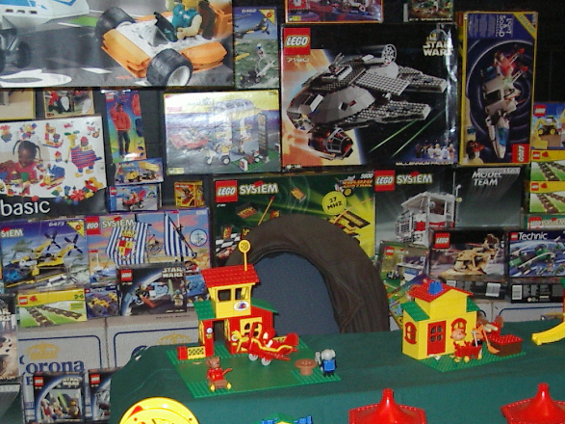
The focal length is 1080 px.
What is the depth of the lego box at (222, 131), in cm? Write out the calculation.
Opposite edges: (165, 131), (280, 131)
Real size ≈ 38.7 cm
Size in the image = 280 − 165 = 115 px
Depth = focal length × real size / size in the image = 1080 × 38.7 / 115 = 363.4 cm
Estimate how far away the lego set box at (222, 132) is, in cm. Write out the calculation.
Opposite edges: (165, 132), (280, 132)
Real size ≈ 38.8 cm
Size in the image = 280 − 165 = 115 px
Depth = focal length × real size / size in the image = 1080 × 38.8 / 115 = 364.4 cm
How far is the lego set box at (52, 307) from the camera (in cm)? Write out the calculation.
Opposite edges: (18, 311), (85, 305)
Real size ≈ 19.9 cm
Size in the image = √((85 − 18)² + (311 − 305)²) = 67 px
Depth = focal length × real size / size in the image = 1080 × 19.9 / 67 = 320.8 cm
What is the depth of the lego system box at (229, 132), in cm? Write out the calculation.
Opposite edges: (165, 132), (280, 132)
Real size ≈ 38.9 cm
Size in the image = 280 − 165 = 115 px
Depth = focal length × real size / size in the image = 1080 × 38.9 / 115 = 365.3 cm
